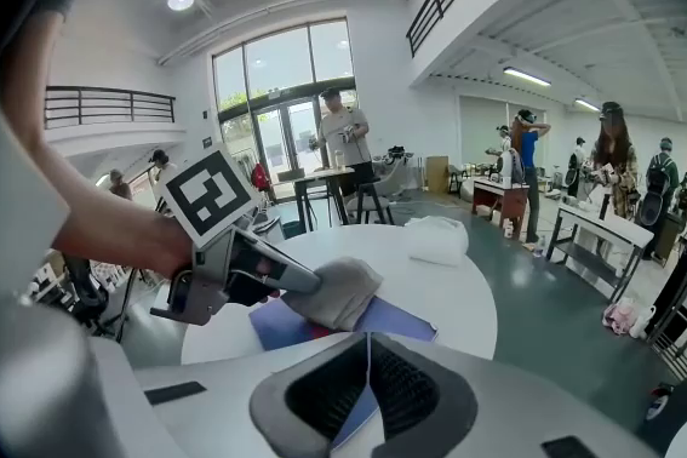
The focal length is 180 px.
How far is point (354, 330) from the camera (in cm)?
20.0
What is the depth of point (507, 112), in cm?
322.8
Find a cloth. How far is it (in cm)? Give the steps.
Pixel: (337, 292)
Edge pixels: (312, 321), (352, 258)
Size in pixels = sqrt((352 - 312)^2 + (321 - 258)^2) = 75 px
Physical size: about 9.5 cm
Distance = focal length * physical size / size in pixels = 180 * 9.5 / 75 = 22.8 cm
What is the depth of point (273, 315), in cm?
22.9
